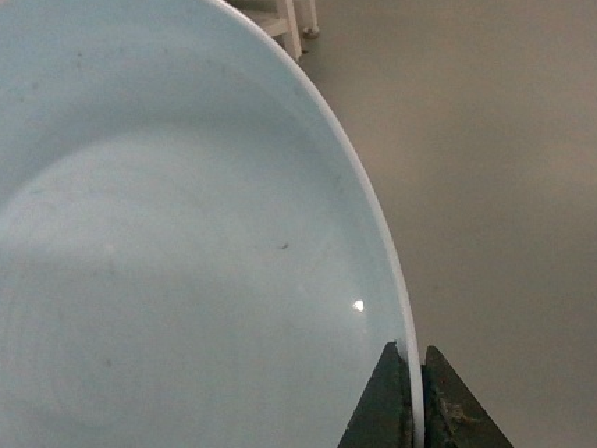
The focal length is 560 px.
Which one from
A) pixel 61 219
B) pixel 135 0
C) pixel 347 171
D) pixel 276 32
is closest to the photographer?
pixel 347 171

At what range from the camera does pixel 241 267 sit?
0.127 metres

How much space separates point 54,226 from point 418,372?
109 mm

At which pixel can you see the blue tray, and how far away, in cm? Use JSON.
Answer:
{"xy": [142, 295], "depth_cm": 13.8}

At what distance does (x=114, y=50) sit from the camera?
0.138m

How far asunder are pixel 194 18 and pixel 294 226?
4.9 cm

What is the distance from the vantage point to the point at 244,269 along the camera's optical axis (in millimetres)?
126

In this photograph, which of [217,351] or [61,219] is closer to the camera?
[217,351]

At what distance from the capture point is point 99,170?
14.8cm

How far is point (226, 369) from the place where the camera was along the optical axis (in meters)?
0.126

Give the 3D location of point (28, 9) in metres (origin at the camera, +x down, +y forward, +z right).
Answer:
(-0.049, 0.135, -0.061)

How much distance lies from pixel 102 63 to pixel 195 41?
29 mm

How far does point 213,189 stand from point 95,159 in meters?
0.038

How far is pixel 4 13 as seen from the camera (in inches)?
5.38

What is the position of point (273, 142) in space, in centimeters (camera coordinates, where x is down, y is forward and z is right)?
(-1.7, 12.0, -0.5)

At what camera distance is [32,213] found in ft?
0.515

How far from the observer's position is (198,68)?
0.421 ft

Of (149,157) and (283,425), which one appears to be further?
(149,157)
